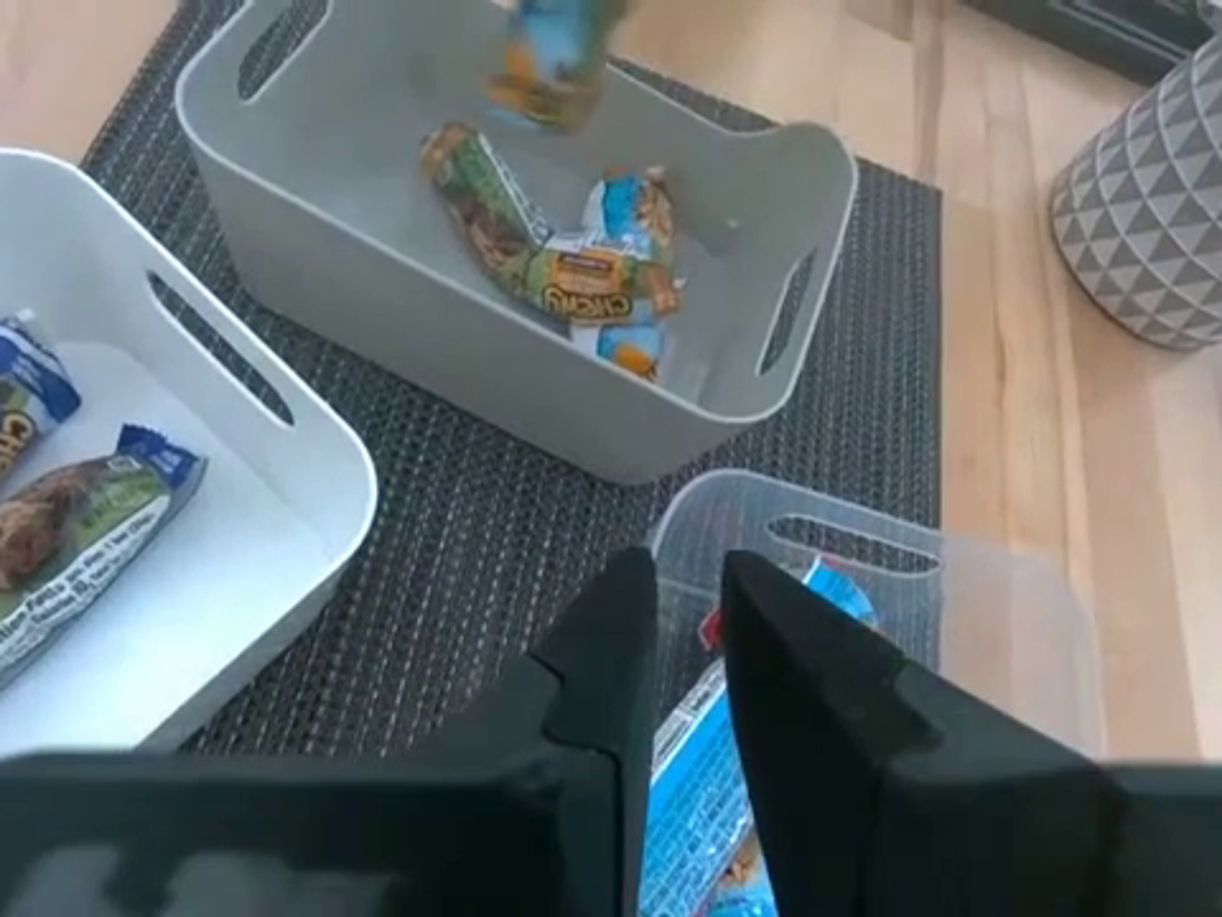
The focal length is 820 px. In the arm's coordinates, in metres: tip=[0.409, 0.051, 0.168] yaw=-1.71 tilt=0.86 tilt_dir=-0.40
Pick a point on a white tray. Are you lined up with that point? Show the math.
White tray: at (31, 243)
Spot straight below the gripper: (476, 751)
Gap right in the image ≈ -0.142 m
Gap up in the image ≈ 0.119 m
Image right, in the arm's axes = (cos(yaw), sin(yaw)) = (cos(-1.71), sin(-1.71)) = (-0.139, -0.990)
Image up, in the arm's axes = (-sin(yaw), cos(yaw)) = (0.990, -0.139)
Move = gap right × image right + gap up × image up = -0.142 × (-0.139, -0.990) + 0.119 × (0.990, -0.139) = (0.138, 0.124) m
Target = tip + move = (0.409, 0.051) + (0.138, 0.124) = (0.547, 0.175) m
Length of the move = √(0.138² + 0.124²) = 0.186 m
Lined up (within 0.02 m)? 0.186 ≥ 0.02, so no
